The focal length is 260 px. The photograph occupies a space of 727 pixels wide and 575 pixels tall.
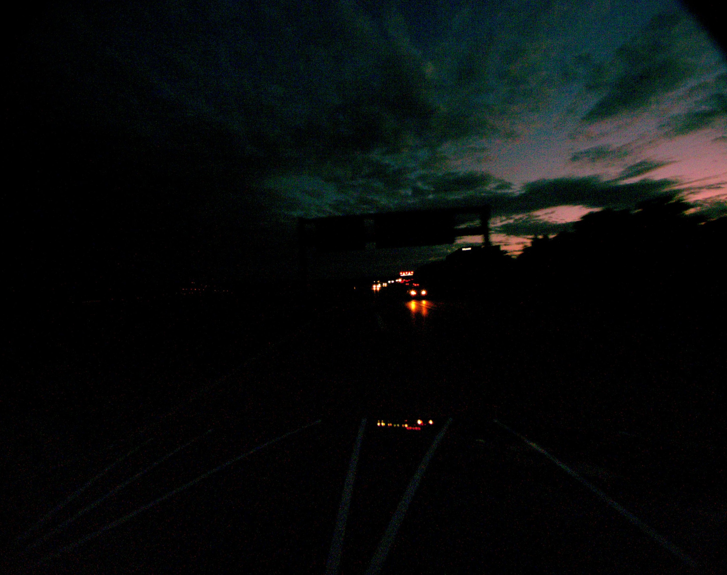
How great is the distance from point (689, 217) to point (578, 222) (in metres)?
14.5

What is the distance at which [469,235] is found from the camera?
2888 centimetres

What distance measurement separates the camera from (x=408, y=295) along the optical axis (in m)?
33.3

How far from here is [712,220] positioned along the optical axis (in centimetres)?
3361

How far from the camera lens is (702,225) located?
29.4 metres

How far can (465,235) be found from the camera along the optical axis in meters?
28.9

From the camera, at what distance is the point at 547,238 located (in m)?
56.0

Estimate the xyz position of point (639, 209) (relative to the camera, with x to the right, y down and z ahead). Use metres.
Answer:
(38.06, -11.20, 35.43)

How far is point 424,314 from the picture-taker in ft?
48.5

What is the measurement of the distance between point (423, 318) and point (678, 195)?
4518 cm

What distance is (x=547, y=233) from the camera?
56.1 m

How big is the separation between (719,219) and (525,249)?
106 feet

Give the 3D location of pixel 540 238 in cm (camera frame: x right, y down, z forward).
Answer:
(4214, -1241, 6118)

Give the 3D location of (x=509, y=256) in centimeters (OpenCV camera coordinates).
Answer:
(4247, -992, 7506)

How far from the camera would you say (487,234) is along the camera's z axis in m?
28.6
